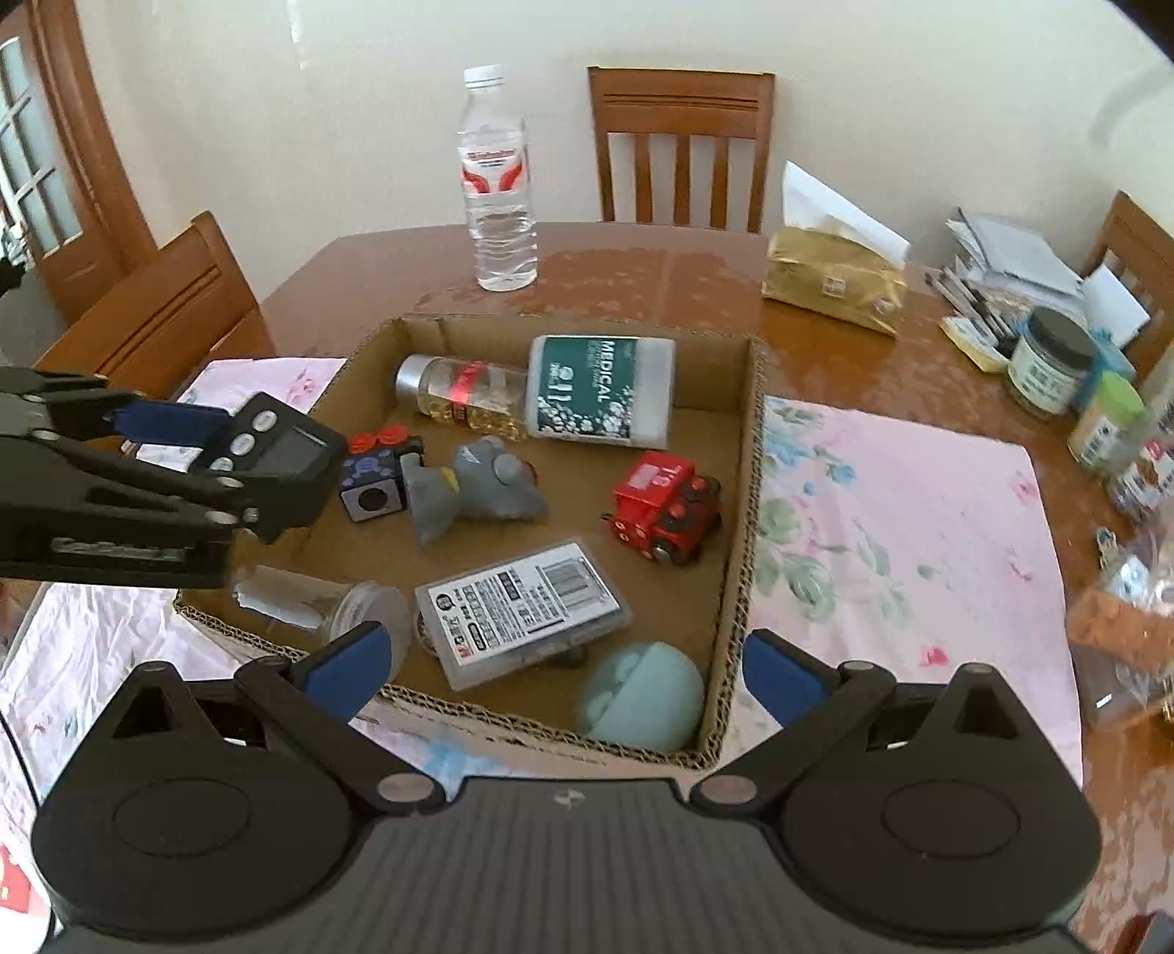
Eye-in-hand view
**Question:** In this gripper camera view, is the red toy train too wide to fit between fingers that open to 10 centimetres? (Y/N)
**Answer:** N.

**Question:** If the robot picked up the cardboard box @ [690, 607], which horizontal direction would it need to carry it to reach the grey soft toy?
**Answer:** Left.

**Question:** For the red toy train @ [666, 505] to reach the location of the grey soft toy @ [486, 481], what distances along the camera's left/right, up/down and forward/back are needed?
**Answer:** Left 8.9 centimetres, then up 1.2 centimetres, then forward 1.2 centimetres.

